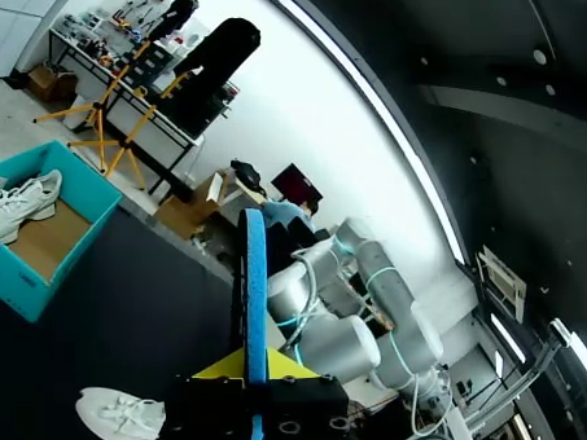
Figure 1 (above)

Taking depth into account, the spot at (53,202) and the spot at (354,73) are 9.6ft apart.
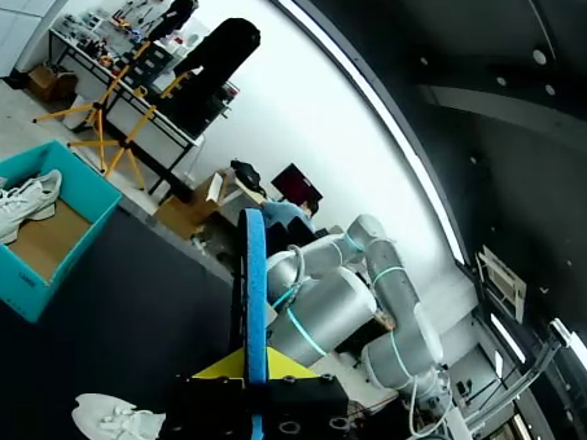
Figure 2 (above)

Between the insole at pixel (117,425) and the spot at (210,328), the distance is 1.8ft.
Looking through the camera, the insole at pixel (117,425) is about 0.9ft away.
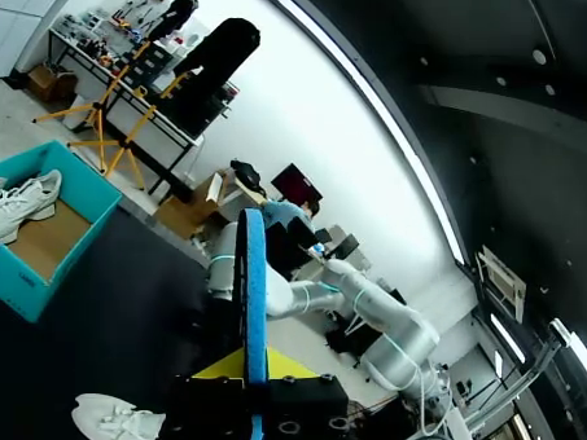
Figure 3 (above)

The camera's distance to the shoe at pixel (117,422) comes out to 0.9ft.
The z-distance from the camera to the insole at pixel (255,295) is 0.3ft.
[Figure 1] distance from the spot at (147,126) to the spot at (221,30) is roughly 5.6ft
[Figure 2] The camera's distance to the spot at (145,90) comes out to 7.2ft.
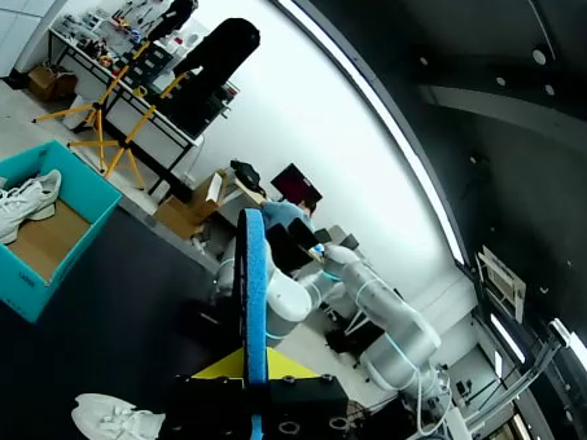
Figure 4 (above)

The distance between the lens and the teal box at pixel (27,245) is 1.4ft.
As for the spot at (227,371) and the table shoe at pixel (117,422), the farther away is the table shoe at pixel (117,422).
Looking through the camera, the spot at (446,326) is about 14.7ft away.
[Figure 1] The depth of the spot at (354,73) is 8.7ft.
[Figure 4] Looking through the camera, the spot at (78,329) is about 1.4ft away.
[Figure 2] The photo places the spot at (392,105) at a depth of 9.1ft.
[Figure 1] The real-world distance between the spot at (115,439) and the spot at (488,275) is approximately 15.2ft.
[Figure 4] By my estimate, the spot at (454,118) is 9.4ft from the camera.
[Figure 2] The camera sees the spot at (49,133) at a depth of 5.6ft.
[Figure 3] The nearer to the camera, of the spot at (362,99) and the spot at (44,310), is the spot at (44,310).
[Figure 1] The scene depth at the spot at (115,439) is 0.9ft.
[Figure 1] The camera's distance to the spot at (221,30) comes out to 5.3ft.
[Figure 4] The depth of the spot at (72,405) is 0.9ft.
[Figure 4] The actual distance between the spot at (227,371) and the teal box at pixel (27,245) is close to 2.2ft.
